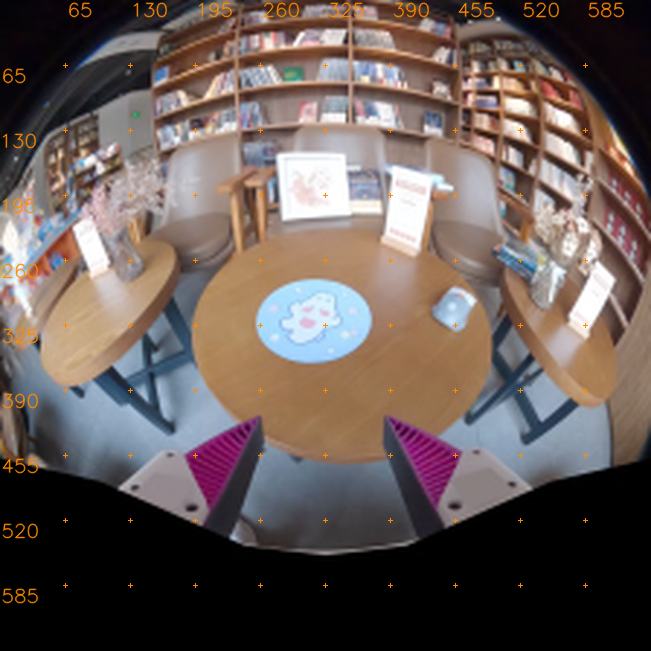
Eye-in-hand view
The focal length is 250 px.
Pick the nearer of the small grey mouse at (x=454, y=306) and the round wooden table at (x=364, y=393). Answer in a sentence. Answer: Of the small grey mouse at (x=454, y=306) and the round wooden table at (x=364, y=393), nearest the camera position is the round wooden table.
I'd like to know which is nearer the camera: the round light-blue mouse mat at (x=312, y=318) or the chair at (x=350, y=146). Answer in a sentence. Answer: Between the round light-blue mouse mat at (x=312, y=318) and the chair at (x=350, y=146), the one more in the foreground is the round light-blue mouse mat.
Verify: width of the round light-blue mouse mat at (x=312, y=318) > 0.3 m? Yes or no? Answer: No.
